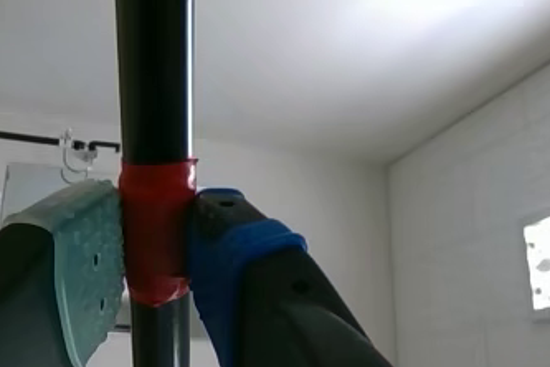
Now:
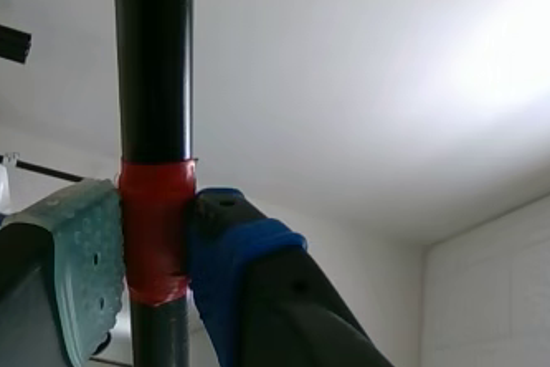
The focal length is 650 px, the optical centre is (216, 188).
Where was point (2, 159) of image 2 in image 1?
out of view
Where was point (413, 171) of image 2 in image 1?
[363, 88]
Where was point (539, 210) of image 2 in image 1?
[490, 112]
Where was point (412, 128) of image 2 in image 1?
[355, 43]
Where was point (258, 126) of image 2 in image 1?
[201, 62]
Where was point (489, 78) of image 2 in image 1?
out of view
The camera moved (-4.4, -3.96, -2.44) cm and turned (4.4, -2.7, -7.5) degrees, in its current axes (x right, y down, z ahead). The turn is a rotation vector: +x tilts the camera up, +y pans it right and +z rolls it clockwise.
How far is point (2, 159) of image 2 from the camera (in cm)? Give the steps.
In image 1: out of view, so can't triangulate
Depth ~ 167.2 cm
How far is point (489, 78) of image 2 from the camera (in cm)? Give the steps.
In image 1: out of view, so can't triangulate
Depth ~ 174.7 cm
